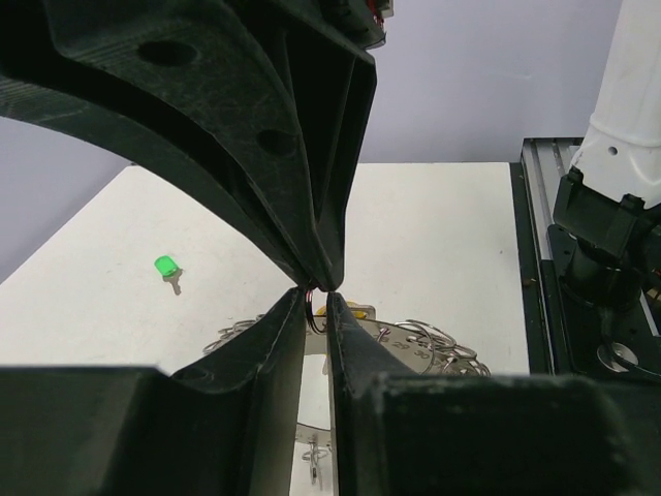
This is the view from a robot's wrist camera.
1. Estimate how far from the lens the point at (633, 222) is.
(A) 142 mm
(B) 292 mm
B
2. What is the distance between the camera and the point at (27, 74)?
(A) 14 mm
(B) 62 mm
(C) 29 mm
B
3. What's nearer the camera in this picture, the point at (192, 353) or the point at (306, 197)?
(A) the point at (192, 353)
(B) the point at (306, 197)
B
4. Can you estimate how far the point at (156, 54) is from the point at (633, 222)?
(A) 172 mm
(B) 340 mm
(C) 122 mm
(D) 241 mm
B
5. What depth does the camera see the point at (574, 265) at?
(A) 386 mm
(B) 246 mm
A
